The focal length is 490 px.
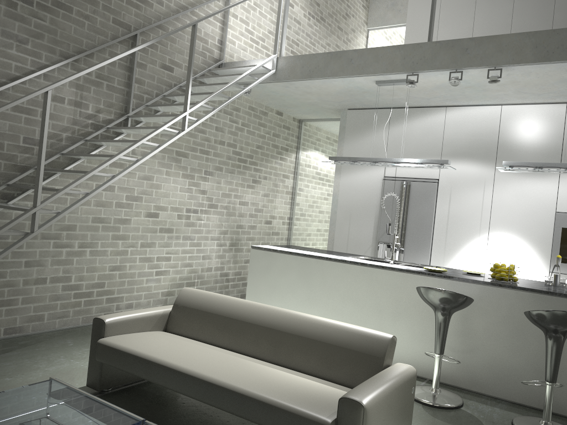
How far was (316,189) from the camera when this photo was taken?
26.7 feet

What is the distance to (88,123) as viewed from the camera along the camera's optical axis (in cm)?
499

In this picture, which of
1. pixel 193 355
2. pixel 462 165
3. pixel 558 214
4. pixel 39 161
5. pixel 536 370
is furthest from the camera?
pixel 462 165

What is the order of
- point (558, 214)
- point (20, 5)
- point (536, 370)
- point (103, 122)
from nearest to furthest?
point (536, 370)
point (20, 5)
point (103, 122)
point (558, 214)

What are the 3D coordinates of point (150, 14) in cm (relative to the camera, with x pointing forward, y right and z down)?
(553, -150, -223)

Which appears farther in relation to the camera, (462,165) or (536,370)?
(462,165)

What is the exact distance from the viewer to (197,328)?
3717 mm

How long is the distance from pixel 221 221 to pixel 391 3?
6.22 metres

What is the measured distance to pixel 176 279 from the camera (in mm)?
6234

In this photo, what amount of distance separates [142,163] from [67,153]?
1055 millimetres

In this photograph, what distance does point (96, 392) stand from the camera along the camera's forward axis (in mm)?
3478

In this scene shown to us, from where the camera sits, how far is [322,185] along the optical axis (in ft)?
26.5

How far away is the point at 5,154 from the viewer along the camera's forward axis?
433cm

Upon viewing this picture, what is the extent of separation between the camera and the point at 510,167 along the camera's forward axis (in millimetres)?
4848

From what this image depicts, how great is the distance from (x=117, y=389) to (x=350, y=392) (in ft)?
6.30

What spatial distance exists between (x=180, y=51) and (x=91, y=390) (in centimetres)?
405

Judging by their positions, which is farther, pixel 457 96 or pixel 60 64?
pixel 457 96

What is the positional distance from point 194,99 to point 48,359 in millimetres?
3140

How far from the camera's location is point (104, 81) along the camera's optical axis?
16.7ft

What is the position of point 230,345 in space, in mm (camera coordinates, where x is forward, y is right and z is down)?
(3532, -384, 958)

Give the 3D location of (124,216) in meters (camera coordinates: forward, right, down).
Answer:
(5.47, -1.77, 0.05)

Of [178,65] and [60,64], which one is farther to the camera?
[178,65]

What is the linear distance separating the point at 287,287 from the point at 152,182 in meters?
2.01
